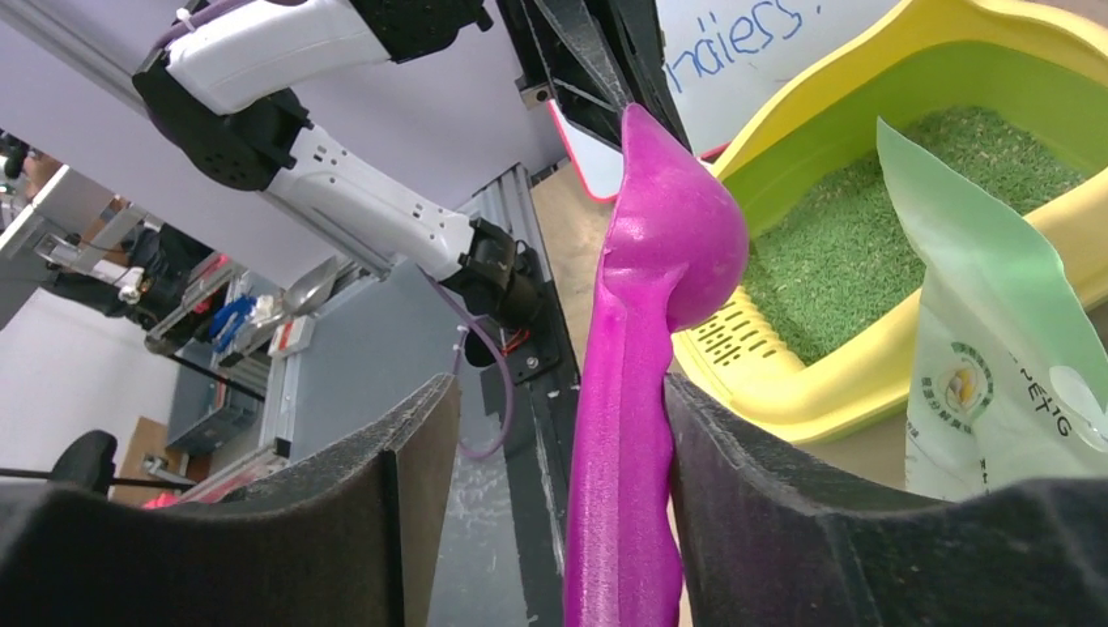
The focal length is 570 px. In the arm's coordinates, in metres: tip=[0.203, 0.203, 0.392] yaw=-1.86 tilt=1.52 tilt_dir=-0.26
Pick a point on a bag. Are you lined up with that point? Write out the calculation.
Bag: pixel (991, 359)
Going straight down, the gripper lands at: (839, 592)
Offset right in the picture ≈ 0.117 m
Offset up in the picture ≈ 0.059 m
Picture right, in the arm's axes = (cos(yaw), sin(yaw)) = (cos(-1.86), sin(-1.86)) = (-0.285, -0.958)
Picture up, in the arm's axes = (-sin(yaw), cos(yaw)) = (0.958, -0.285)
Move = offset right × picture right + offset up × picture up = 0.117 × (-0.285, -0.958) + 0.059 × (0.958, -0.285) = (0.023, -0.129) m
Target = tip + move = (0.203, 0.203) + (0.023, -0.129) = (0.226, 0.074) m
Distance to move = √(0.023² + (-0.129)²) = 0.131 m
Lined up (within 0.02 m)? 0.131 ≥ 0.02, so no
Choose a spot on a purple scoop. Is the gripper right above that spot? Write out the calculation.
Purple scoop: pixel (670, 268)
Going straight down, the gripper lands at: (839, 592)
Offset right in the picture ≈ 0.032 m, after correcting for the viewing angle (in raw pixels, the point is left of the landing spot)
Offset up in the picture ≈ 0.029 m
Picture right, in the arm's axes = (cos(yaw), sin(yaw)) = (cos(-1.86), sin(-1.86)) = (-0.285, -0.958)
Picture up, in the arm's axes = (-sin(yaw), cos(yaw)) = (0.958, -0.285)
Move = offset right × picture right + offset up × picture up = 0.032 × (-0.285, -0.958) + 0.029 × (0.958, -0.285) = (0.019, -0.039) m
Target = tip + move = (0.203, 0.203) + (0.019, -0.039) = (0.222, 0.164) m
Distance to move = √(0.019² + (-0.039)²) = 0.043 m
Lined up (within 0.02 m)? 0.043 ≥ 0.02, so no
